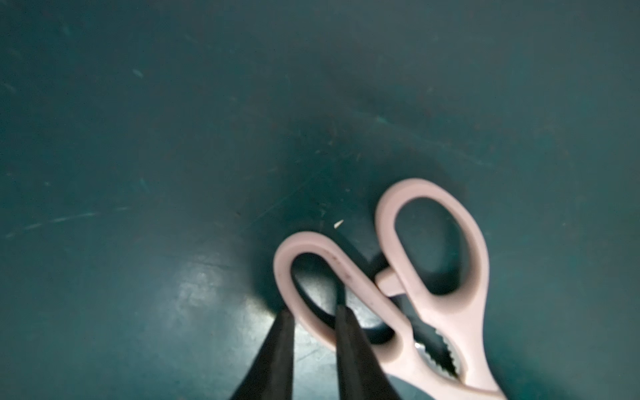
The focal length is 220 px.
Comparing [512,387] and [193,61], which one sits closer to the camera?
[193,61]

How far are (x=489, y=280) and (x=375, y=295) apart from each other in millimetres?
54

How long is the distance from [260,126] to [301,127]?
1.4 cm

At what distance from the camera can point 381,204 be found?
0.271 ft

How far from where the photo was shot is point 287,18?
0.071m

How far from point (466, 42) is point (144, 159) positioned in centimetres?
11.7

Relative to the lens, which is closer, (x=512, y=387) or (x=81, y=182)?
(x=81, y=182)

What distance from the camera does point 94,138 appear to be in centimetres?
7.6

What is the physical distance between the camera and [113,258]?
0.282ft

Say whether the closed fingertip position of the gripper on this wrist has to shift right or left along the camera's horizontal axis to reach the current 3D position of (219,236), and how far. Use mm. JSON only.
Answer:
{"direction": "left", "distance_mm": 38}

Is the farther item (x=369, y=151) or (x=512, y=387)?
(x=512, y=387)

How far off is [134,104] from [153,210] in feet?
0.114

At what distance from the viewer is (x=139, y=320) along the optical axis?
0.093 m

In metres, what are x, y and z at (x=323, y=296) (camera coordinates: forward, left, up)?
(0.092, -0.002, -0.039)

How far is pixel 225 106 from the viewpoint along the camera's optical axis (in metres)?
0.076

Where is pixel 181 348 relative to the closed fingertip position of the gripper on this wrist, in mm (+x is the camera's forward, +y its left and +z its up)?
(2, 59, -12)

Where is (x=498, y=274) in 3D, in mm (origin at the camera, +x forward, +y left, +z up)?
(96, -78, -32)

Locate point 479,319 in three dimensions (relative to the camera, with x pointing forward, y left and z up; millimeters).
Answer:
(91, -66, -47)

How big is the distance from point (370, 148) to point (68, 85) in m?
0.101

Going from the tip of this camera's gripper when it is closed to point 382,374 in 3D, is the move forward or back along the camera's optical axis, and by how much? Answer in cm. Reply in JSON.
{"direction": "back", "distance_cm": 3.3}

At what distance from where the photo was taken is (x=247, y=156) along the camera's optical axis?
3.16 inches

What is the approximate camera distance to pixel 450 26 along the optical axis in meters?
0.075

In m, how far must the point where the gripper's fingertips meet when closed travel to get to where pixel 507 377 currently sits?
0.100

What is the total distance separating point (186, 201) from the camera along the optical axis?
8.3cm

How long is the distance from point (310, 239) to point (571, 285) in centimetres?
12.0
